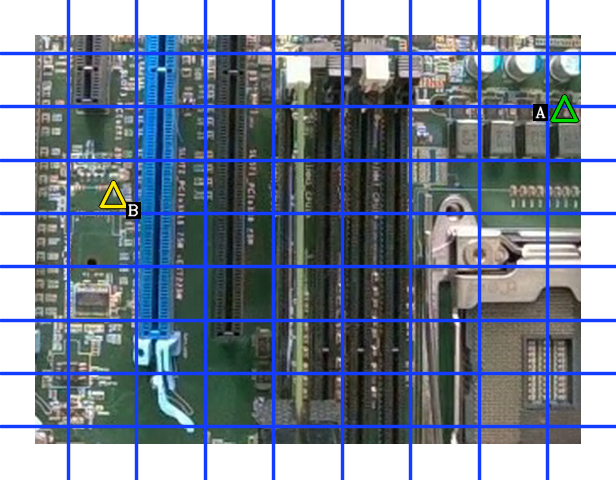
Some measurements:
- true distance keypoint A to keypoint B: 5.5 in
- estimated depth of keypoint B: 7.6 in
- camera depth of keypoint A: 8.1 in
